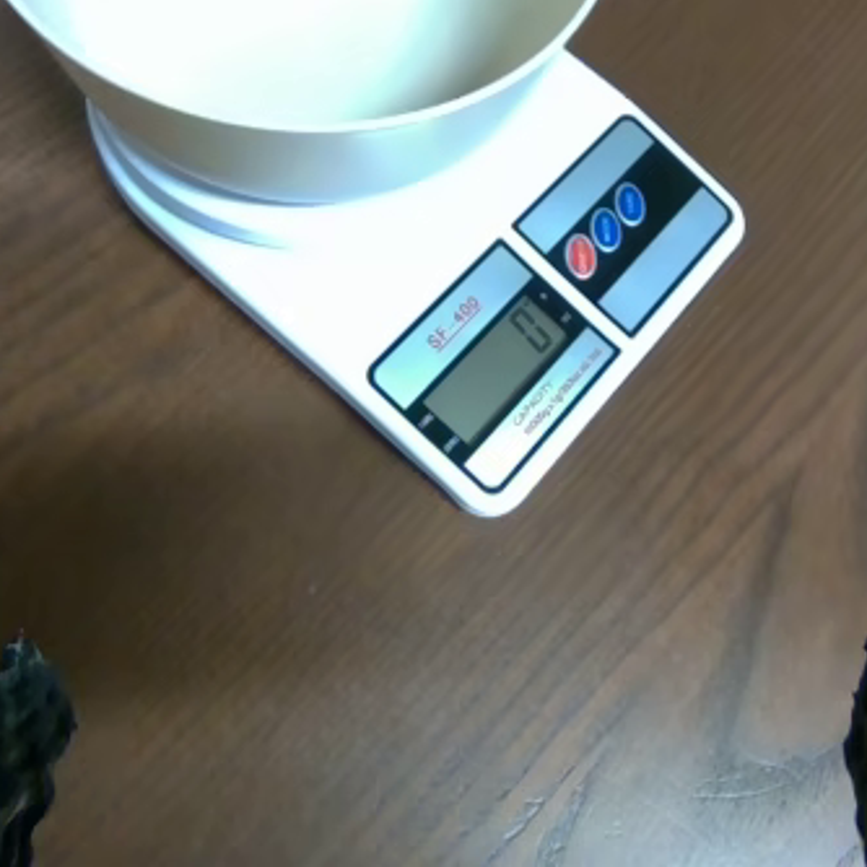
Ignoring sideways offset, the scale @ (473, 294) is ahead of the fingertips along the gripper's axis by 7.5 inches.
